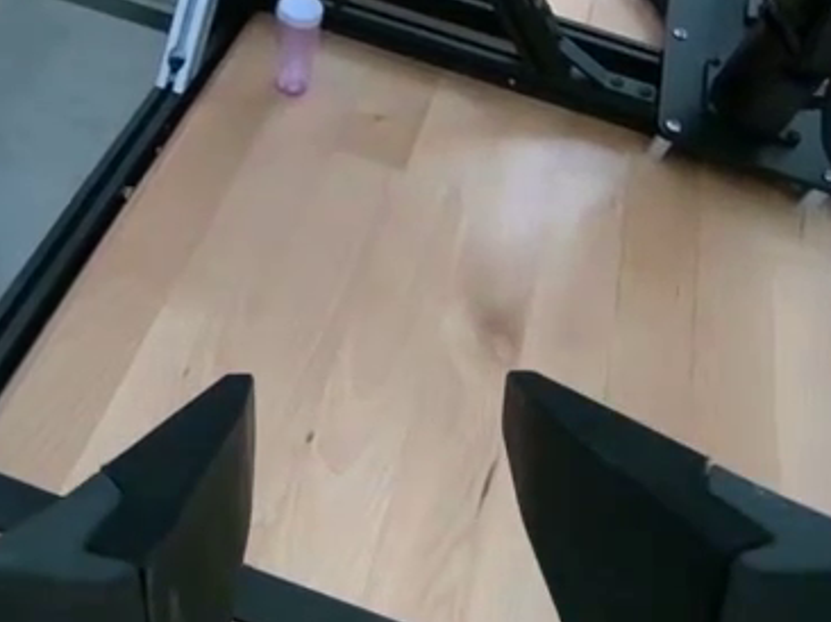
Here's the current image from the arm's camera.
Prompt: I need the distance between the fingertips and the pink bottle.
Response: 39.0 centimetres.

